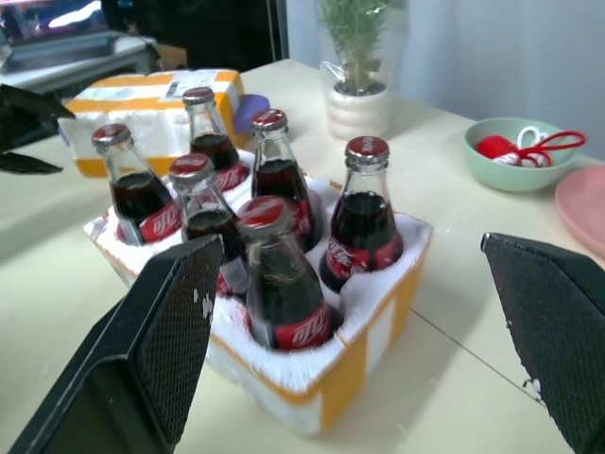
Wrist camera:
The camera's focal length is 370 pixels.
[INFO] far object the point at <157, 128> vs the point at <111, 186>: the point at <157, 128>
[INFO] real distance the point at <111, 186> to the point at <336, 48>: 36.9 centimeters
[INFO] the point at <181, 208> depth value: 25.1 centimeters
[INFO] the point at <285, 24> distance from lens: 104.4 centimeters
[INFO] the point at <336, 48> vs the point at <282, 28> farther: the point at <282, 28>
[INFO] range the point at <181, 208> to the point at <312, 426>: 17.4 centimeters
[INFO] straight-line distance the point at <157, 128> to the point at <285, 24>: 70.5 centimeters
